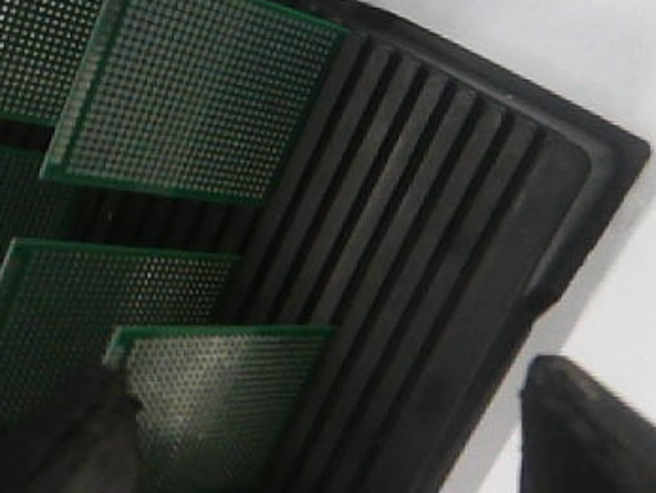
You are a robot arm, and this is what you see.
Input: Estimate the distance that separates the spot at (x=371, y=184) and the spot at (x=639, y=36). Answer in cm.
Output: 9
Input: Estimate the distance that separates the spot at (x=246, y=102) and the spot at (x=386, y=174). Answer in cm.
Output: 4
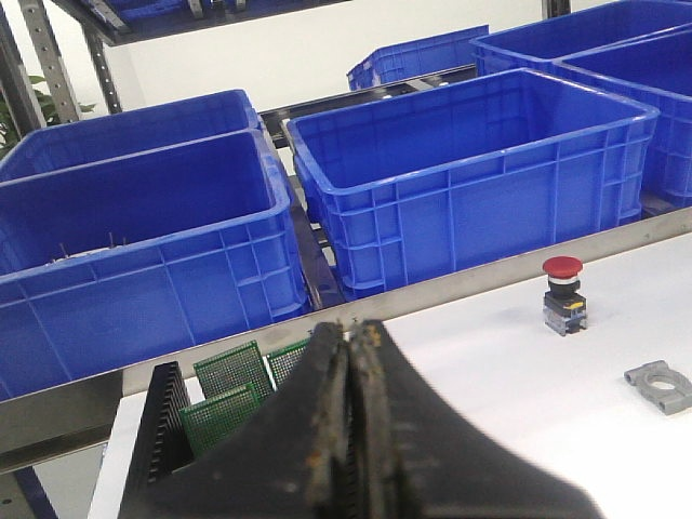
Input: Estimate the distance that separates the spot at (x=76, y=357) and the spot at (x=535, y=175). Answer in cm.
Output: 54
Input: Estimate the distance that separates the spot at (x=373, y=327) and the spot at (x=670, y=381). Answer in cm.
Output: 46
